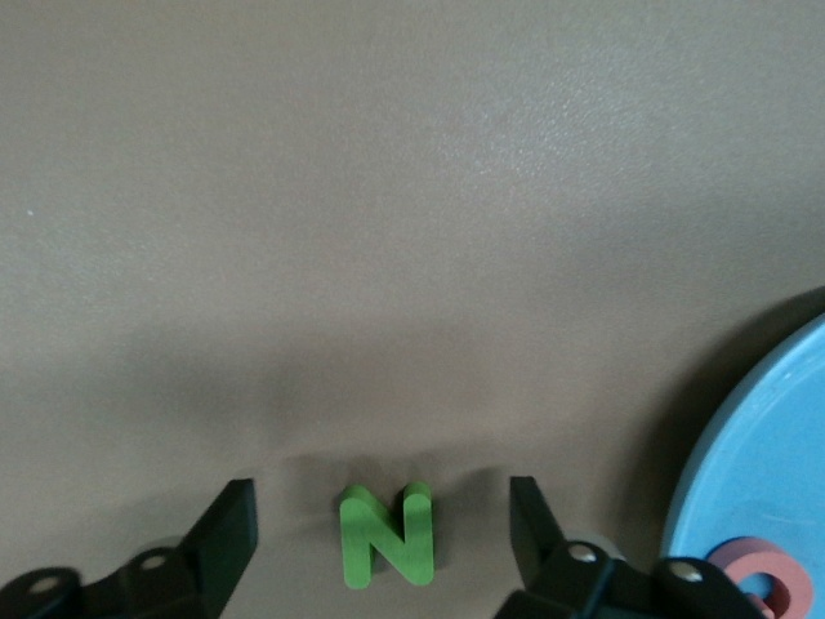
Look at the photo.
Question: In a left-to-right scan of the image, is the blue plate near (752, 477) met before or after the midpoint?
Answer: after

Question: To centre the blue plate near (752, 477) in the next shot, should the wrist yaw left or right?
Answer: right

